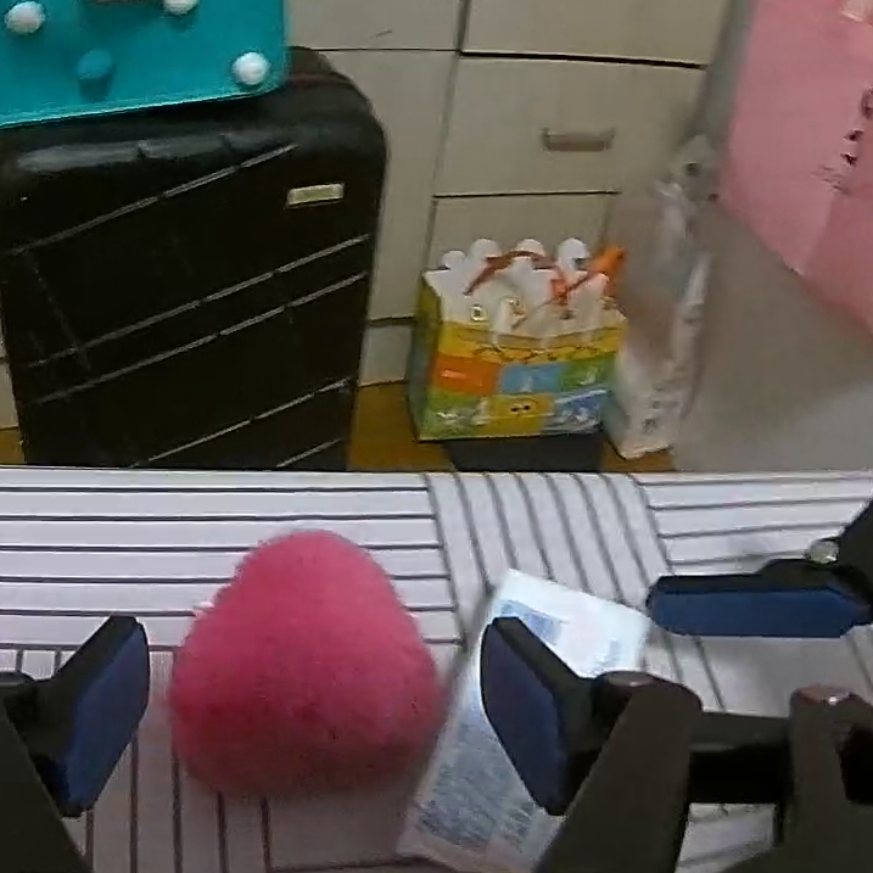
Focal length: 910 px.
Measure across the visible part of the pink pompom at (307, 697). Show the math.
Actual size: about 6.2 cm
Edges: (289, 533), (318, 798)
Size in the image = sqrt((318 - 289)^2 + (798 - 533)^2) = 267 px
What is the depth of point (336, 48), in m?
0.892
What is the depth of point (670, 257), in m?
1.022
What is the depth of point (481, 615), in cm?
24.1
